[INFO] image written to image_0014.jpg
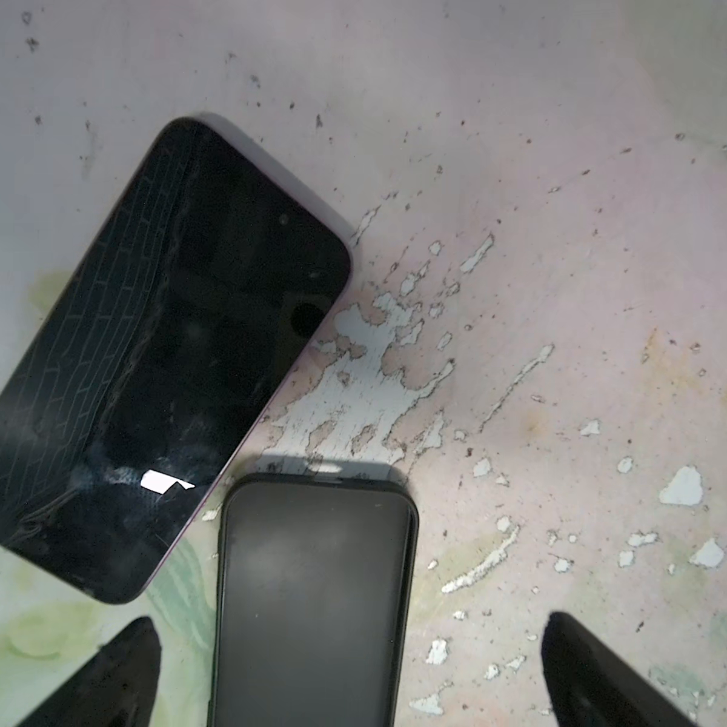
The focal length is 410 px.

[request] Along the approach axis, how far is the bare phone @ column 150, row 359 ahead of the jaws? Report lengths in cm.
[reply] Around 6.4 centimetres.
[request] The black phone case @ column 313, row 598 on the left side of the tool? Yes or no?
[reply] Yes.
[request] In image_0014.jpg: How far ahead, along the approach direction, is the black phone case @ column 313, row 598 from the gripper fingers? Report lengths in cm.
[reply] Around 5.0 centimetres.
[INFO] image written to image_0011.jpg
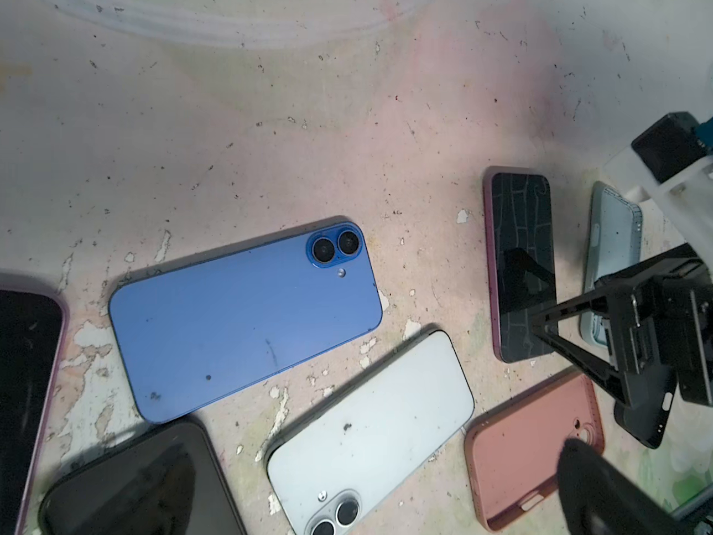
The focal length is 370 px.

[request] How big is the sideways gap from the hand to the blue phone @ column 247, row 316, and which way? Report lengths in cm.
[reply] Left: 7.0 centimetres.
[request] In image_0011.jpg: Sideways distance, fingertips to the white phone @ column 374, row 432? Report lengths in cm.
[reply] Right: 0.3 centimetres.
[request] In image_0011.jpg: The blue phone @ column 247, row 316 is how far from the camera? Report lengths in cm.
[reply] Around 21.4 centimetres.
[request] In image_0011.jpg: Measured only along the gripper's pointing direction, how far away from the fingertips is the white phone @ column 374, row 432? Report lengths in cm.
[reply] Around 10.6 centimetres.
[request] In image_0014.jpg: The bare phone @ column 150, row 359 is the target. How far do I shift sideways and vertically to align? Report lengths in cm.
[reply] Left: 6.3 centimetres, up: 3.8 centimetres.
